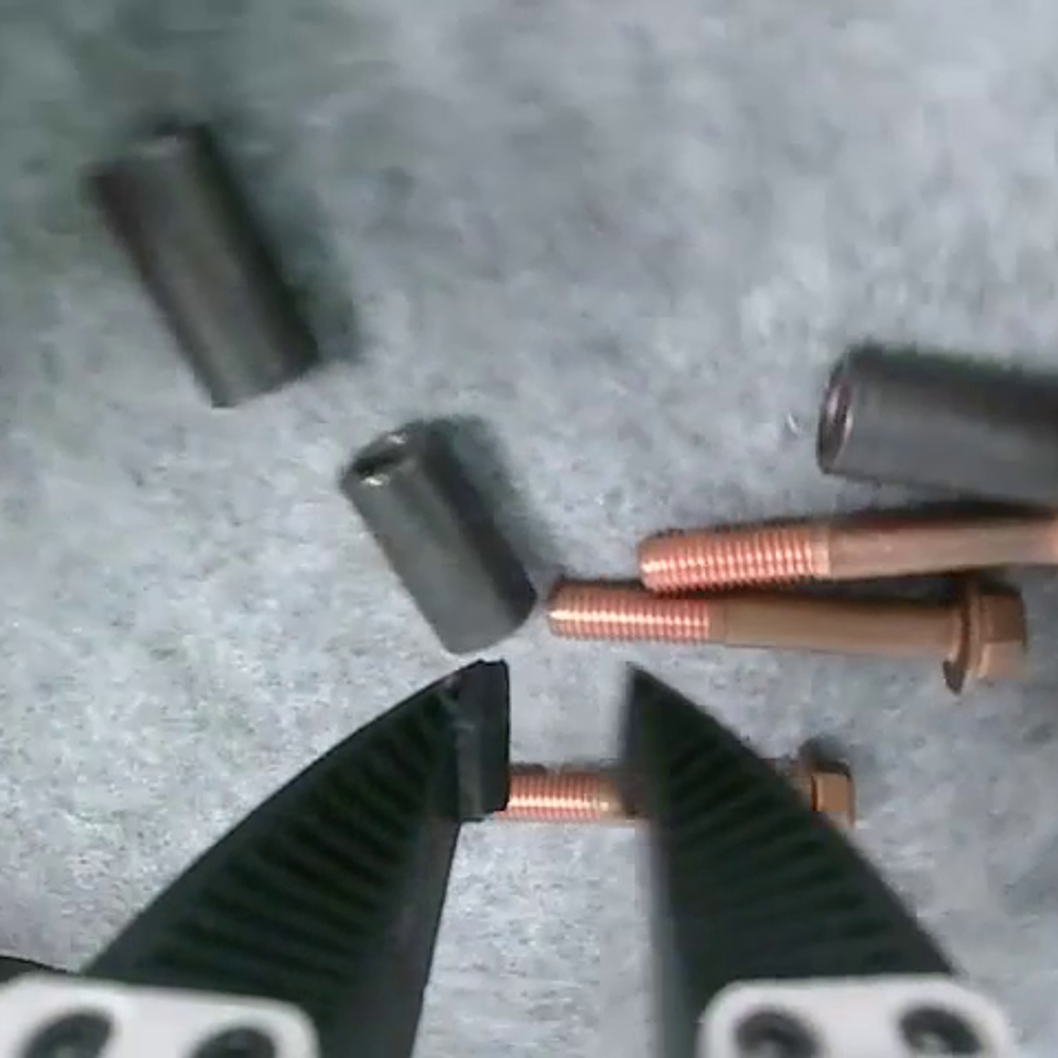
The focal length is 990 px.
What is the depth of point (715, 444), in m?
0.15
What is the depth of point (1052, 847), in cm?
19.3
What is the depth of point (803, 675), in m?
0.18
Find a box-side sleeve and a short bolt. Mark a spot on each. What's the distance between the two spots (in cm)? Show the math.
Box-side sleeve: at (957, 426), depth: about 13.4 cm
Short bolt: at (565, 790), depth: about 18.7 cm
Gap across the image: about 8.3 cm
Depth gap = 18.7 - 13.4 = 5.3 cm
Straight-line distance = sqrt(gap across the image^2 + depth gap^2) = sqrt(8.3^2 + 5.3^2) = 9.8 cm
